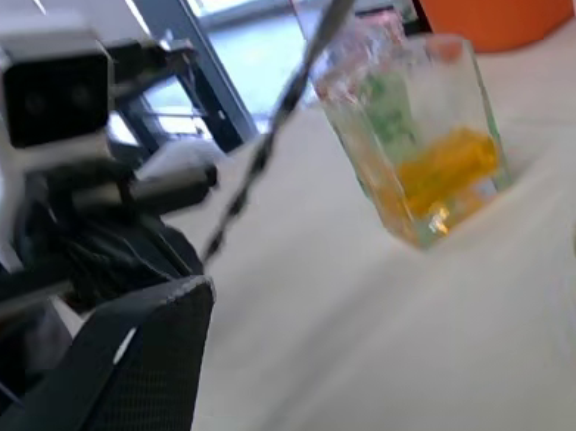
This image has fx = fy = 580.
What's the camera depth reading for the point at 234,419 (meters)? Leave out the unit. 0.338
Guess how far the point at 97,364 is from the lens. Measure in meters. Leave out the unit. 0.067
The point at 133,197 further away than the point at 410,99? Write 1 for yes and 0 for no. 0
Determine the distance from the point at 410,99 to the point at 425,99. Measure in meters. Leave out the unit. 0.010
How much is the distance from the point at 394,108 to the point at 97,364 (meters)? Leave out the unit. 0.326
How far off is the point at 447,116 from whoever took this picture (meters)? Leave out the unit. 0.379
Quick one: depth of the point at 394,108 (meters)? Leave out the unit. 0.369
